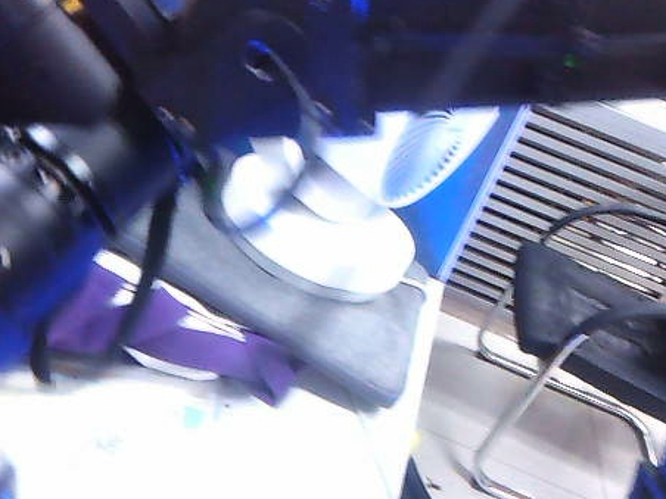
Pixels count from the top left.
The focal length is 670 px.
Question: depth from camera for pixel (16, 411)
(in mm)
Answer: 467mm

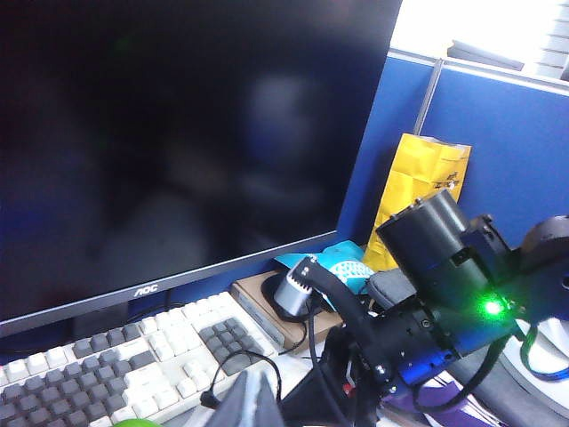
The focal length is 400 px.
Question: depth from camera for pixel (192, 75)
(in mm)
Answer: 338mm

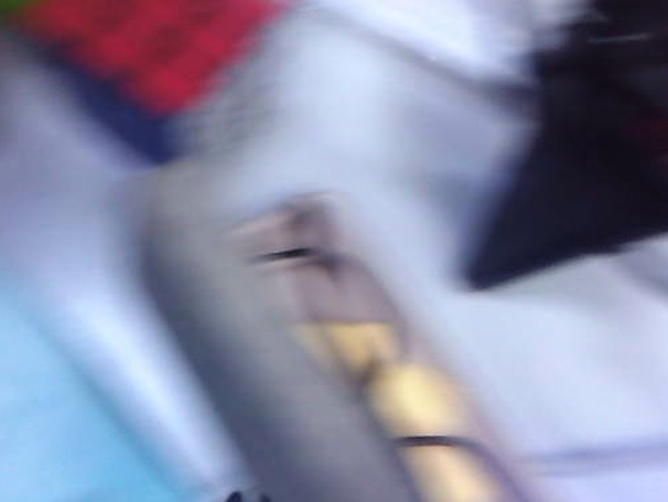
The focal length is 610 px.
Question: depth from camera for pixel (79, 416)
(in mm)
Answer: 159mm

